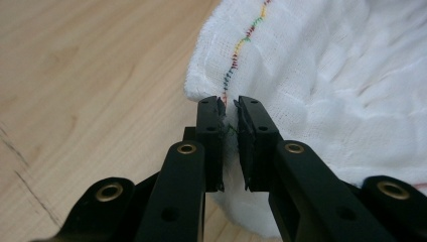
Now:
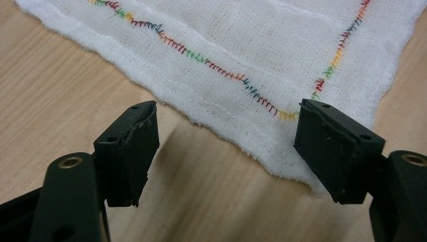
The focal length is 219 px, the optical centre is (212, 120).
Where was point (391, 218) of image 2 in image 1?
on the gripper
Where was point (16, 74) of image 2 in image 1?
[164, 84]
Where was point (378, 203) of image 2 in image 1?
on the gripper
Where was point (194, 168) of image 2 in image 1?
hidden
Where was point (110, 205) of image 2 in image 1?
on the gripper
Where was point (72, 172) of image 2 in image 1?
on the gripper
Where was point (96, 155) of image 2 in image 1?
on the gripper
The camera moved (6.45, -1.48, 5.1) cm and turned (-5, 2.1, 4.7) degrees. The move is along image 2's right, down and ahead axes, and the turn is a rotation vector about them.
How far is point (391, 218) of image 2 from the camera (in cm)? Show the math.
Match in image 1: it moves with the camera, so can't triangulate
Estimated depth: about 6.0 cm
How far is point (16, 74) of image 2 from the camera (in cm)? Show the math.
Match in image 1: (164, 84)
Lens distortion: small
With the camera's turn undone = (164, 84) rotated by (5, -2.1, -4.7) degrees = (151, 68)
Disparity in x = 151 - 16 = 135 px
Pixels from centre = 151 - 212 = -61 px
Depth = (focal length * move right - pixels from centre * move ahead) / disparity = (219 * 6.45 - (-61) * 5.1) / 135 = (1412.55 - (-311.1)) / 135 = 1723.65 / 135 = 12.8 cm
